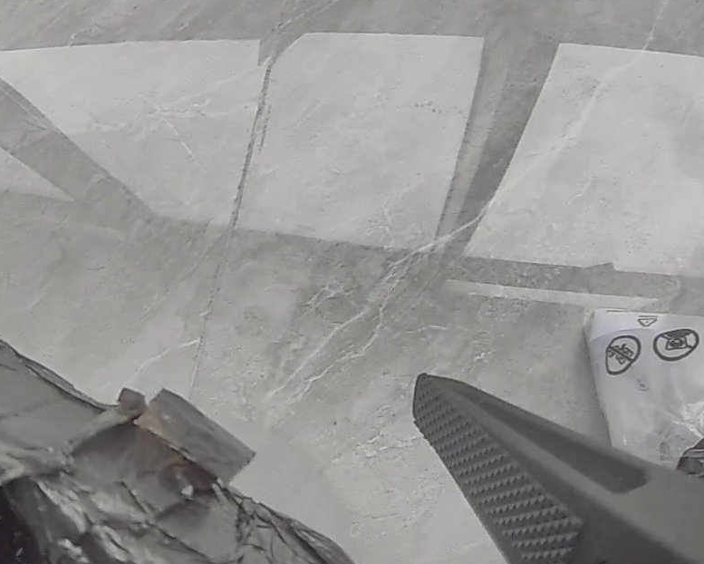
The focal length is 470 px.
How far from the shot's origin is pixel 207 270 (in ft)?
1.070

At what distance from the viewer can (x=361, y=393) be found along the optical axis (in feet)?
1.008

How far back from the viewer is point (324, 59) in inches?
14.01

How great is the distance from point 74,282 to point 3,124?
0.213 m

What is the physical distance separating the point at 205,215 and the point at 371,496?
0.220m

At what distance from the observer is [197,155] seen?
1.133 ft

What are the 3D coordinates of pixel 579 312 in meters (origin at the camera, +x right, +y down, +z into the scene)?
(0.146, 0.024, 0.312)

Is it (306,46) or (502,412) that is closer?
(502,412)

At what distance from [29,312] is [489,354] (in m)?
0.340

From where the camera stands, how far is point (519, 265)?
1.045 ft

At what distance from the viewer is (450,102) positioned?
342 mm

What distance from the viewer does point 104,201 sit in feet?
1.122

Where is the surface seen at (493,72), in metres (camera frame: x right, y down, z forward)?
(0.116, -0.151, 0.345)

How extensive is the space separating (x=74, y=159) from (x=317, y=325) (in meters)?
0.256

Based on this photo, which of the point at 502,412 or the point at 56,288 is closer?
the point at 502,412

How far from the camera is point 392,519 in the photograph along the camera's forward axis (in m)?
0.292

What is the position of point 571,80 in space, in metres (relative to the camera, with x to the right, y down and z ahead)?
(0.175, -0.139, 0.340)

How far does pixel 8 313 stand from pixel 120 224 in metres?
0.127

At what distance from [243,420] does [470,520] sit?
0.152 metres

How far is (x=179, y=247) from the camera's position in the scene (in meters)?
0.331

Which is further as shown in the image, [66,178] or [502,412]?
[66,178]
